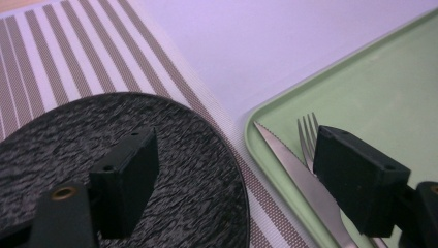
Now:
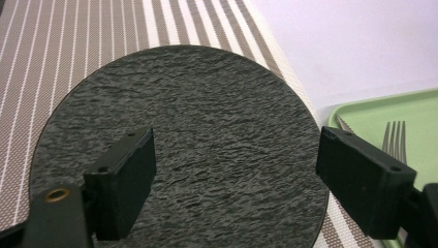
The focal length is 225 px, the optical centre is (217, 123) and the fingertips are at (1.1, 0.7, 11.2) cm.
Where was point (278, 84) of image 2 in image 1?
[183, 112]
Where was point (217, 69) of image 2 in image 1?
[118, 115]
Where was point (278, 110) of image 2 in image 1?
[189, 140]
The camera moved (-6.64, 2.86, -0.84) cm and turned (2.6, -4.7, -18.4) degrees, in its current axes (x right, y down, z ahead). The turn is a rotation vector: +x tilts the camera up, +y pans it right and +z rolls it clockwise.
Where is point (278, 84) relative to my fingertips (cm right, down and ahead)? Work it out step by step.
In image 1: (183, 112)
Lens distortion: small
Corrected for the turn = (183, 112) rotated by (-2.6, 4.7, 18.4) degrees = (205, 115)
Disparity in x = 205 − 278 = -73 px
Pixels from centre = 205 − 217 = -12 px
Depth = (focal length × move right − pixels from centre × move ahead) ÷ disparity = (225 × (-6.64) − (-12) × (-0.84)) ÷ (-73) = (-1494 − 10.08) ÷ (-73) = -1504.08 ÷ (-73) = 20.6 cm
Right of the camera = (x − centre x) × depth ÷ focal length = (278 − 217) × 20.6 ÷ 225 = 5.6 cm
Down from the camera = (y − centre y) × depth ÷ focal length = (84 − 123) × 20.6 ÷ 225 = -3.6 cm
Offset = (right, down, depth) − fingertips = (5.6, -3.6, 20.6) − (1.1, 0.7, 11.2) = (4.5, -4.3, 9.4) cm
Is that point where the fingertips would close? no
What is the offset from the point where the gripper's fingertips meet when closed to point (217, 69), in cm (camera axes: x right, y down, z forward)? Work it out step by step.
In image 1: (118, 115)
Lens distortion: small
Corrected for the turn = (118, 115) rotated by (-2.6, 4.7, 18.4) degrees = (145, 98)
Disparity in x = 145 − 217 = -72 px
Pixels from centre = 145 − 217 = -72 px
Depth = (focal length × move right − pixels from centre × move ahead) ÷ disparity = (225 × (-6.64) − (-72) × (-0.84)) ÷ (-72) = (-1494 − 60.48) ÷ (-72) = -1554.48 ÷ (-72) = 21.6 cm
Right of the camera = (x − centre x) × depth ÷ focal length = (217 − 217) × 21.6 ÷ 225 = 0.0 cm
Down from the camera = (y − centre y) × depth ÷ focal length = (69 − 123) × 21.6 ÷ 225 = -5.2 cm
Offset = (right, down, depth) − fingertips = (0.0, -5.2, 21.6) − (1.1, 0.7, 11.2) = (-1.1, -5.9, 10.4) cm
Is that point where the fingertips would close? no
